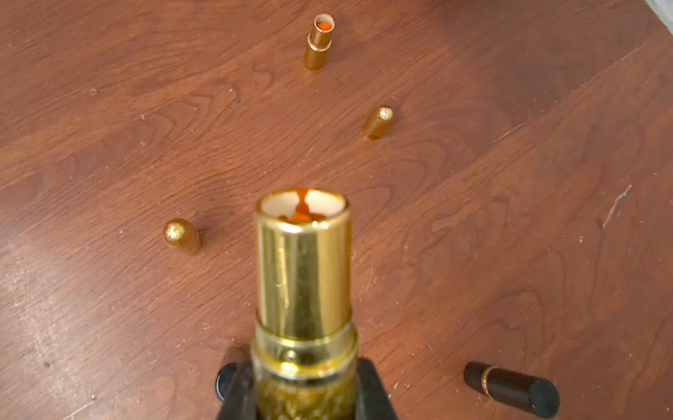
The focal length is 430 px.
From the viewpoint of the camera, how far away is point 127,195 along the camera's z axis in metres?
0.319

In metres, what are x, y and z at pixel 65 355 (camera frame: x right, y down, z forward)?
(-0.185, 0.090, 0.297)

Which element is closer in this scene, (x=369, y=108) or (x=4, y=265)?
(x=4, y=265)

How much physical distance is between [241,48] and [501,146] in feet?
0.805

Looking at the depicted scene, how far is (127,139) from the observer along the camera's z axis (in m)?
0.325

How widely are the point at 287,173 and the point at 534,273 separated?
22.0 cm

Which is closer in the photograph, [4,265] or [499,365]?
[4,265]

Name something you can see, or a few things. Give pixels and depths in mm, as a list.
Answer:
- lipstick (302, 272): 69 mm

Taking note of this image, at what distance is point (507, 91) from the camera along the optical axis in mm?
399

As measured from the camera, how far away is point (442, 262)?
36.0 cm

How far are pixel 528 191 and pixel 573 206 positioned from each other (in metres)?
0.042

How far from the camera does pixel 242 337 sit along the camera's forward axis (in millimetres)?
321

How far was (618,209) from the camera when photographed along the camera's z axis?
1.314 ft

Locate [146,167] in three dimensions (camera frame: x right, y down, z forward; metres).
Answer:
(-0.149, -0.032, 0.324)

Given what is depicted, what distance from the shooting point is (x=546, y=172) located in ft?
1.290

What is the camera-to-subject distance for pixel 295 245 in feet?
0.220

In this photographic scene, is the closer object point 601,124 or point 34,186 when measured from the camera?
point 34,186

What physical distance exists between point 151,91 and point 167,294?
0.150 m
